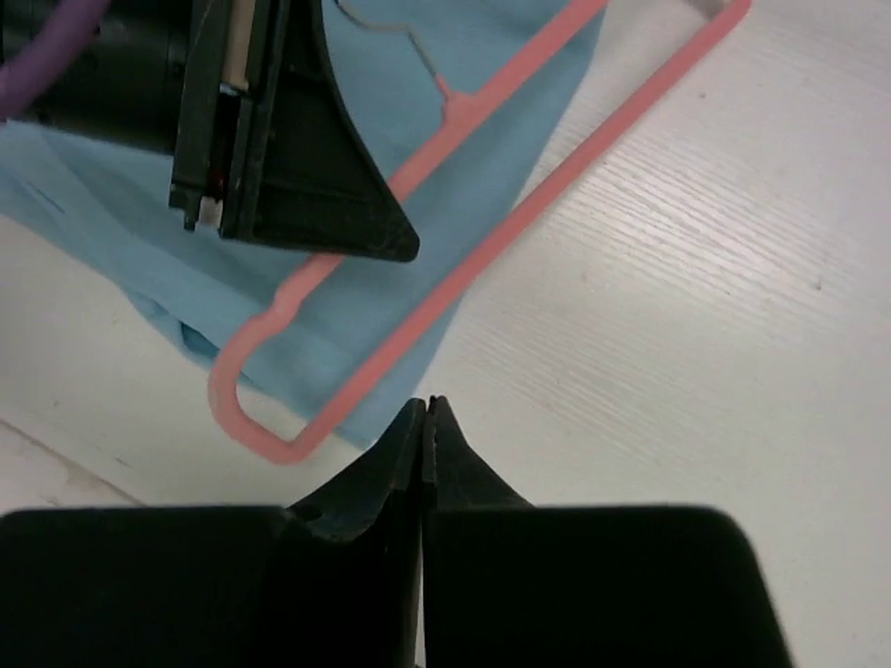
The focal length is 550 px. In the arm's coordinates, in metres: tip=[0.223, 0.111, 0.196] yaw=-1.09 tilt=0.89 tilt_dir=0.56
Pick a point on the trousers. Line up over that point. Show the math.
Trousers: at (461, 194)
Where the gripper would land: (470, 375)
Error right in the image ≈ -0.002 m
Error up in the image ≈ 0.102 m
Image right, in the arm's axes = (cos(yaw), sin(yaw)) = (cos(-1.09), sin(-1.09)) = (0.462, -0.887)
Image up, in the arm's axes = (-sin(yaw), cos(yaw)) = (0.887, 0.462)
Move = error right × image right + error up × image up = -0.002 × (0.462, -0.887) + 0.102 × (0.887, 0.462) = (0.090, 0.049) m
Target = tip + move = (0.223, 0.111) + (0.090, 0.049) = (0.313, 0.160) m
Length of the move = √(0.090² + 0.049²) = 0.102 m
Lined up already (within 0.02 m)? 0.102 ≥ 0.02, so no
